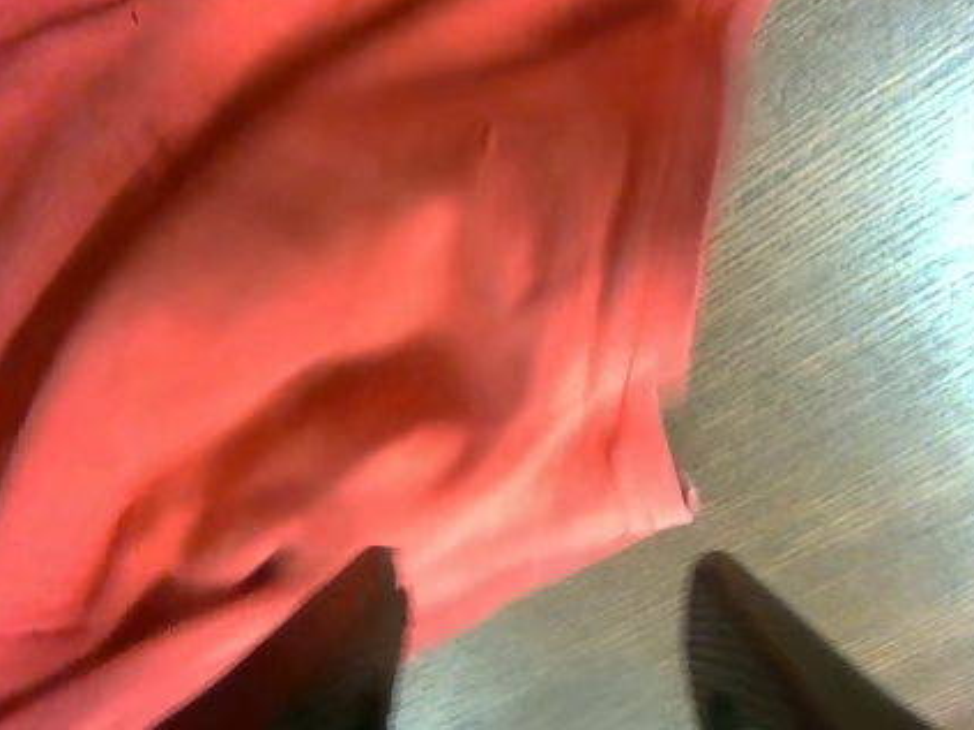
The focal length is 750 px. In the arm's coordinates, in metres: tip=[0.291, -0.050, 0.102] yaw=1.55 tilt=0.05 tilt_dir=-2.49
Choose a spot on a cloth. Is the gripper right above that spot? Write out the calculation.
Cloth: pixel (263, 155)
Where the gripper would land: (556, 293)
Error right in the image ≈ -0.074 m
Error up in the image ≈ 0.034 m
Image right, in the arm's axes = (cos(yaw), sin(yaw)) = (cos(1.55), sin(1.55)) = (0.021, 1.000)
Image up, in the arm's axes = (-sin(yaw), cos(yaw)) = (-1.000, 0.021)
Move = error right × image right + error up × image up = -0.074 × (0.021, 1.000) + 0.034 × (-1.000, 0.021) = (-0.036, -0.073) m
Goal = tip + move = (0.291, -0.050) + (-0.036, -0.073) = (0.255, -0.123) m
Distance to move = √((-0.036)² + (-0.073)²) = 0.081 m
Lined up (within 0.02 m)? 0.081 ≥ 0.02, so no
